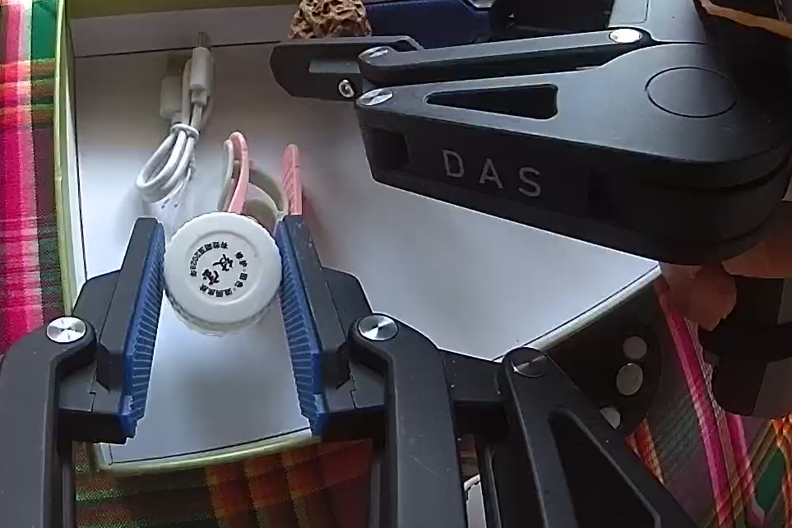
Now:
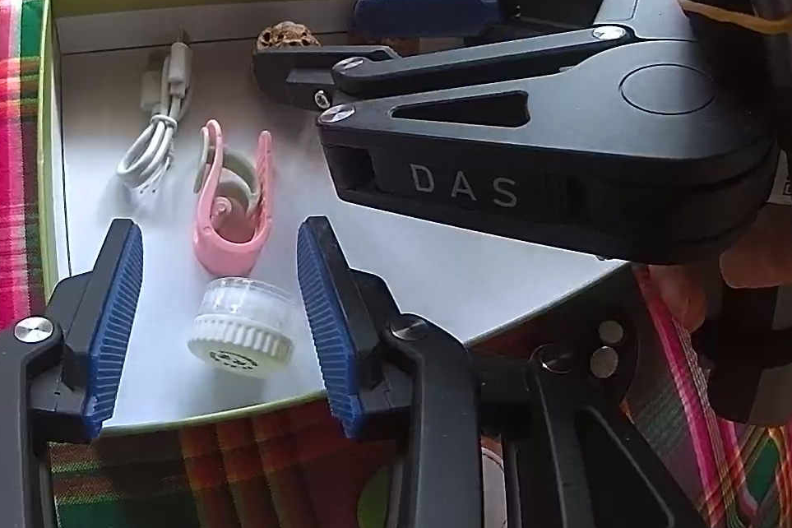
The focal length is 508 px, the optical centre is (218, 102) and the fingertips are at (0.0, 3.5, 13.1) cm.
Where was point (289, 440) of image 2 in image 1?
[316, 465]
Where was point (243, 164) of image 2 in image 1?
[270, 180]
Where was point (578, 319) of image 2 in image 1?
[607, 339]
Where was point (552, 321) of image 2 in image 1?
[582, 341]
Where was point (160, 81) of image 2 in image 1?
[181, 87]
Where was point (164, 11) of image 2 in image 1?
[182, 13]
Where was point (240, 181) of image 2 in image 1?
[267, 198]
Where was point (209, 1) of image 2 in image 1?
[228, 3]
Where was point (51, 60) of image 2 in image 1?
[66, 63]
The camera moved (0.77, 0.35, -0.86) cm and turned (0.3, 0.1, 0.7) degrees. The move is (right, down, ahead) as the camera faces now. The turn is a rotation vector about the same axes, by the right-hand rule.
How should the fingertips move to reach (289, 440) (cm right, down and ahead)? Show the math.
Same point in image 1: (316, 465)
Lens distortion: too large to triangulate
Depth ≈ 11.7 cm
Right of the camera ≈ 2.0 cm
Down from the camera ≈ 9.4 cm
Offset = (right, down, depth) - fingertips = (2.0, 9.4, 11.7) - (0.0, 3.5, 13.1) = (2.0, 5.9, -1.4) cm
Between the fingers? no
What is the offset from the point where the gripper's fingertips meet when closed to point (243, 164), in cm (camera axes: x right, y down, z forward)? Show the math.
Same point in image 1: (270, 180)
Lens distortion: small
With the camera's turn undone = (270, 180) rotated by (-0.3, -0.1, -0.7) degrees = (270, 182)
Parallax in x = 270 - 243 = 27 px
Pixels from centre = 270 - 218 = 52 px
Depth = (focal length × move right - pixels from centre × move ahead) / parallax = (508 × 0.77 - 52 × (-0.86)) / 27 = (391.16 - (-44.72)) / 27 = 435.88 / 27 = 16.1 cm
Right of the camera = (x - centre x) × depth / focal length = (243 - 218) × 16.1 / 508 = 0.8 cm
Down from the camera = (y - centre y) × depth / focal length = (164 - 102) × 16.1 / 508 = 2.0 cm
Offset = (right, down, depth) - fingertips = (0.8, 2.0, 16.1) - (0.0, 3.5, 13.1) = (0.8, -1.5, 3.0) cm
Between the fingers? no
